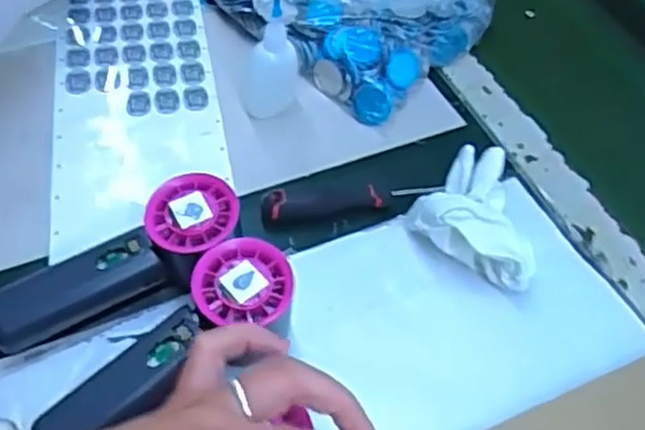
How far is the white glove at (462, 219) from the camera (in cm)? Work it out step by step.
Edges: (415, 200), (532, 280)
Physical size ≈ 9.6 cm
Size in the image = √((532 − 415)² + (280 − 200)²) = 142 px
Focal length ≈ 700 px
Distance = focal length × physical size / size in the image = 700 × 9.6 / 142 = 47.3 cm
